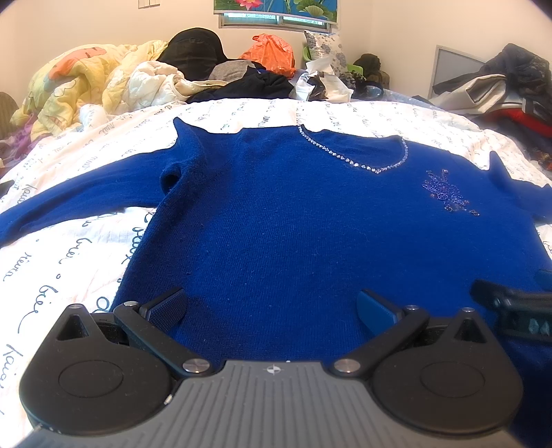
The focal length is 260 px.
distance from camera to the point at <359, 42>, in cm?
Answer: About 212.8 centimeters.
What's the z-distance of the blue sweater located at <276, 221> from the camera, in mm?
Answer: Roughly 199 millimeters from the viewpoint.
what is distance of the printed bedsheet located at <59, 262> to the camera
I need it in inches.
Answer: Somewhere near 6.3 inches.
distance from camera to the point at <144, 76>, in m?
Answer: Approximately 0.549 meters.
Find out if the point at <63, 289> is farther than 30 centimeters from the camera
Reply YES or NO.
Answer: NO.
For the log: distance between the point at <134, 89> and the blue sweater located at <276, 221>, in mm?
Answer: Looks like 667 millimeters.
